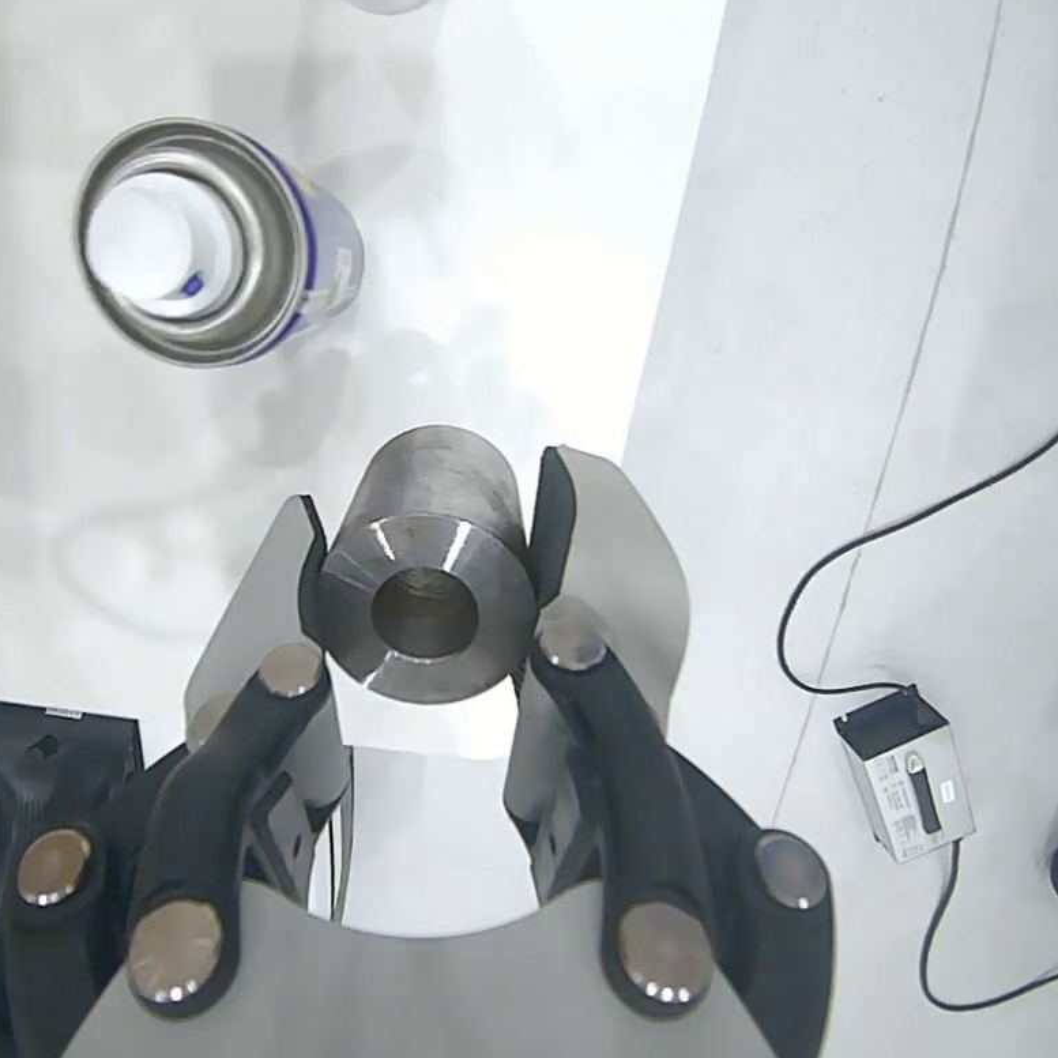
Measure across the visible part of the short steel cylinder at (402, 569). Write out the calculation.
Physical size ≈ 3.3 cm
Edge pixels: (321, 582), (525, 551)
Size in pixels = √((525 − 321)² + (582 − 551)²) = 206 px
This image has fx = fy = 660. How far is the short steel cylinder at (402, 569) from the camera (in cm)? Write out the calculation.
Depth = focal length × physical size / size in pixels = 660 × 3.3 / 206 = 10.6 cm
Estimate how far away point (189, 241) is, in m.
0.103
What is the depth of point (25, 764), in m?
0.647
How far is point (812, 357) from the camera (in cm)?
73.3
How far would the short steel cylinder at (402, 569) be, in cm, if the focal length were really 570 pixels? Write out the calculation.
Depth = focal length × physical size / size in pixels = 570 × 3.3 / 206 = 9.1 cm
